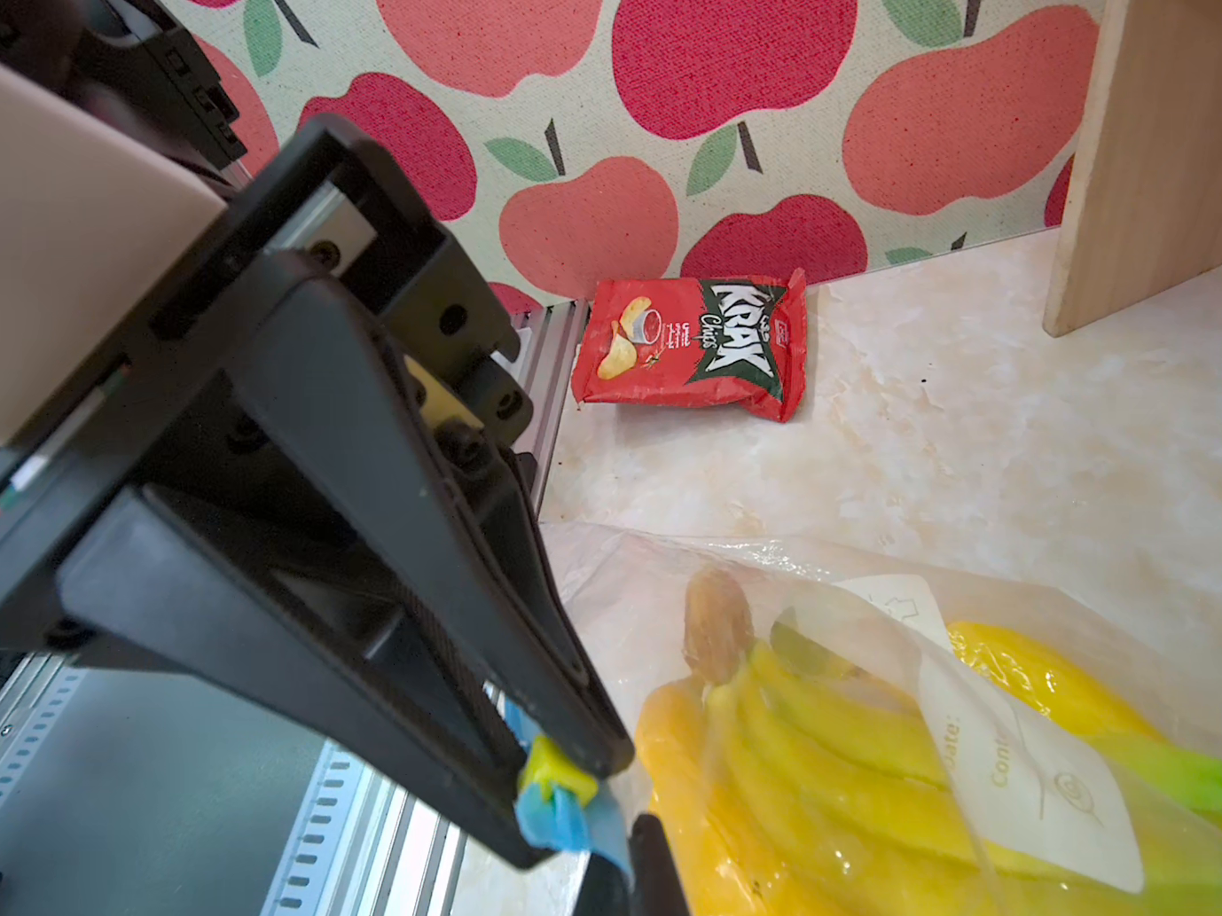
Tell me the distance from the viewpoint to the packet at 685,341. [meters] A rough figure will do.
0.50 meters
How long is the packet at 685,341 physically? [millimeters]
190 millimeters
